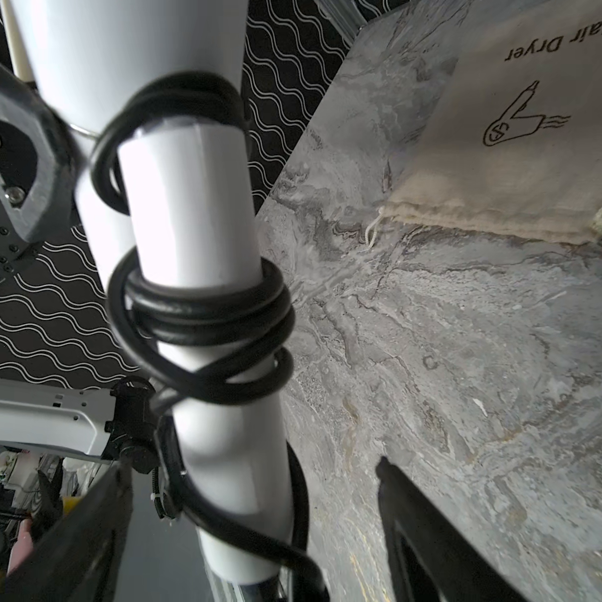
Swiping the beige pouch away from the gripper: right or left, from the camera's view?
Right
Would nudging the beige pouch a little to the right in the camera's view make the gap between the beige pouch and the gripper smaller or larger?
Larger
